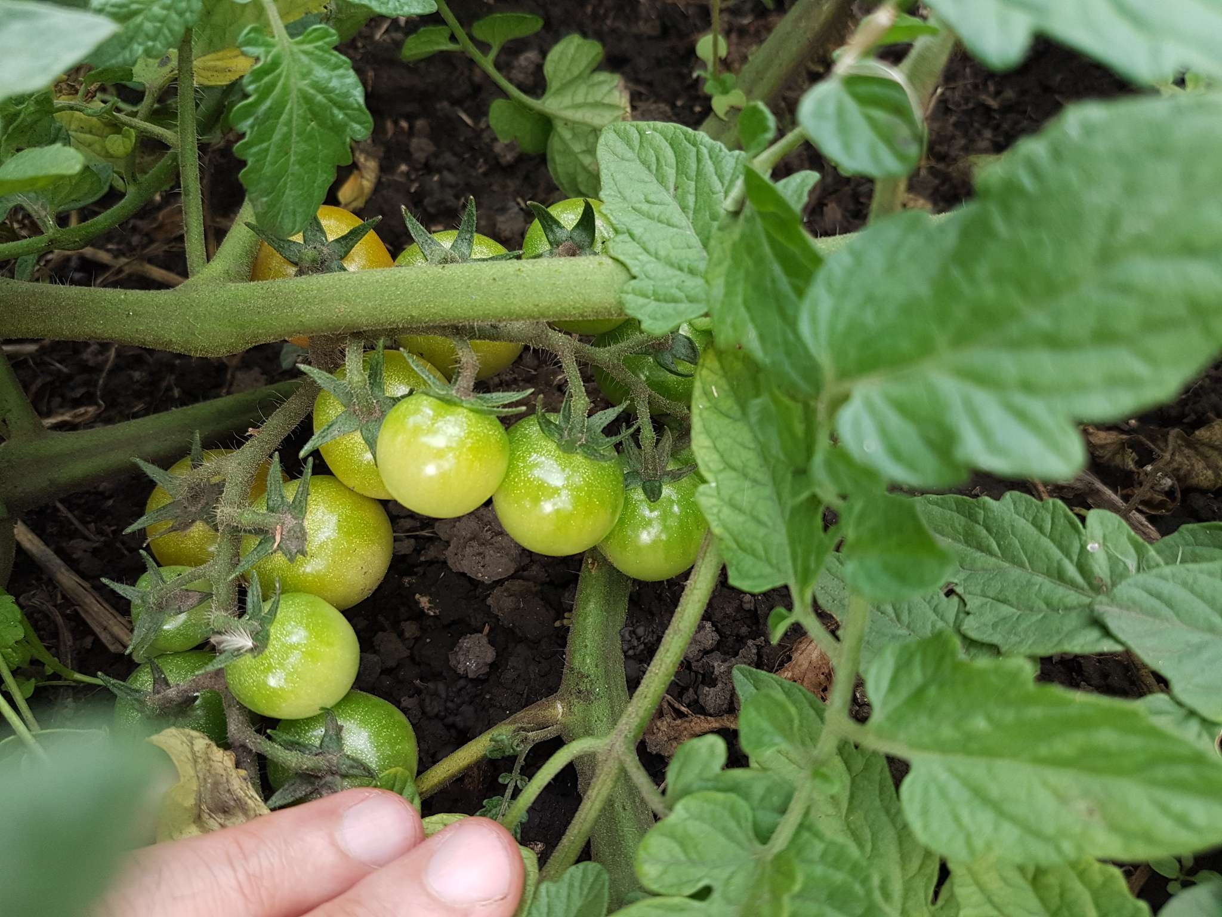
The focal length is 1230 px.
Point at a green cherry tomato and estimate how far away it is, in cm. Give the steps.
Position in the image: (357, 737)
Edges: (268, 760), (414, 732)
Apparent size = sqrt((414 - 268)^2 + (760 - 732)^2) = 149 px
Actual size: about 2.7 cm
Distance from the camera = focal length * actual size / apparent size = 1230 * 2.7 / 149 = 22.3 cm
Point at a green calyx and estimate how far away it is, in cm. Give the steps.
Position in the image: (315, 246)
Edges: (255, 234), (376, 224)
Apparent size = sqrt((376 - 255)^2 + (234 - 224)^2) = 121 px
Actual size: about 2.2 cm
Distance from the camera = focal length * actual size / apparent size = 1230 * 2.2 / 121 = 22.4 cm
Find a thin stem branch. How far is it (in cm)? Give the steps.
Position in the image: (642, 705)
Edges: (549, 879), (715, 542)
Apparent size = sqrt((715 - 549)^2 + (879 - 542)^2) = 376 px
Actual size: about 6.0 cm
Distance from the camera = focal length * actual size / apparent size = 1230 * 6.0 / 376 = 19.6 cm
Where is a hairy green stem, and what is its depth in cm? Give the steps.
Position in the image: (601, 714)
Edges: (589, 550), (619, 900)
Apparent size = sqrt((619 - 589)^2 + (900 - 550)^2) = 351 px
Actual size: about 6.9 cm
Distance from the camera = focal length * actual size / apparent size = 1230 * 6.9 / 351 = 24.2 cm
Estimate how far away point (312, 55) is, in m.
0.193
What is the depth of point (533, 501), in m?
0.214
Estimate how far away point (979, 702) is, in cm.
15.3
